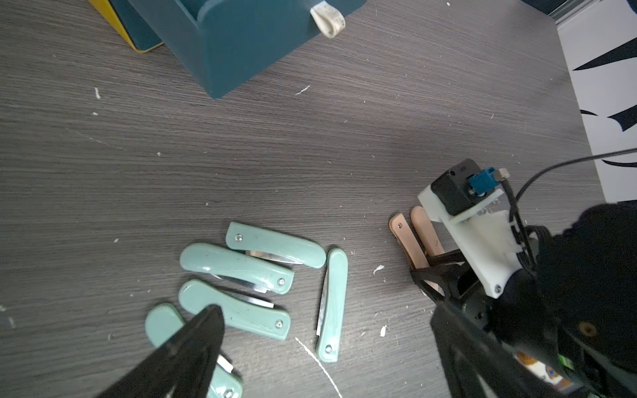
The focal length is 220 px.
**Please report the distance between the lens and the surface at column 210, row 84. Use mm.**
134 millimeters

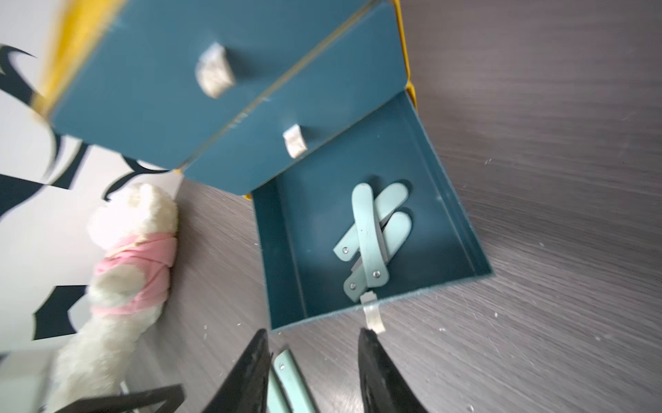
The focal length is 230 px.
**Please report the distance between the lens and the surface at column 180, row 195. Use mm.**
459 millimeters

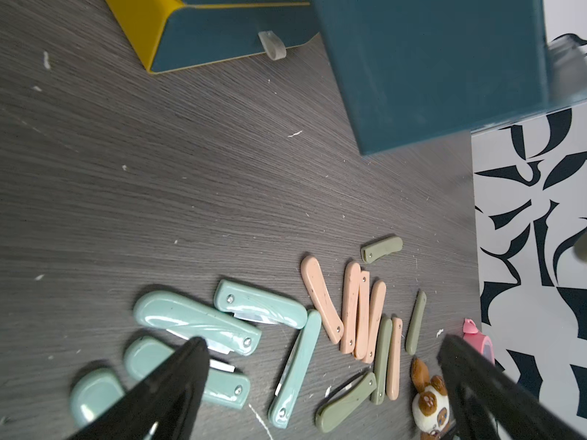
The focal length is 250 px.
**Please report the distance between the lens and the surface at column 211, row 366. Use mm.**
201 millimeters

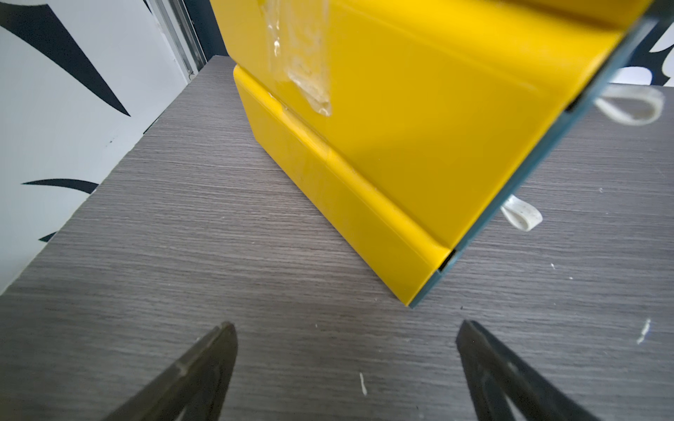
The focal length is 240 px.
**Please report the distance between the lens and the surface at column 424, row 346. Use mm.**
147 millimeters

